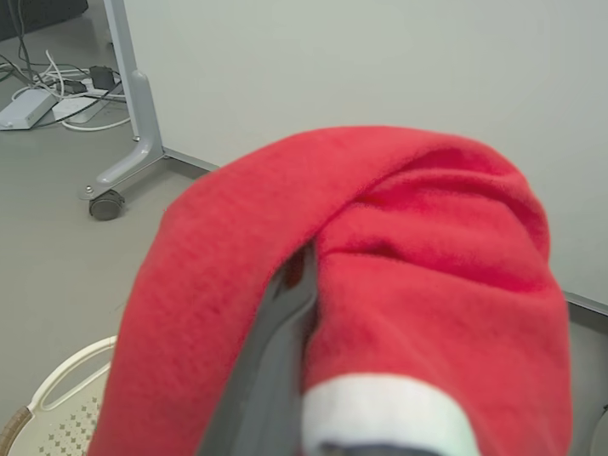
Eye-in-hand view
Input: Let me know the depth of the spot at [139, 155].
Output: 88.7 cm
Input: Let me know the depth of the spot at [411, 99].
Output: 58.0 cm
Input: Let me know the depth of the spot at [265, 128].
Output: 74.4 cm
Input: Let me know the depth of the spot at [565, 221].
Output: 57.2 cm
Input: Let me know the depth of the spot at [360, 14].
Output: 54.3 cm
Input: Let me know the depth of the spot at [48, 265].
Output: 75.3 cm
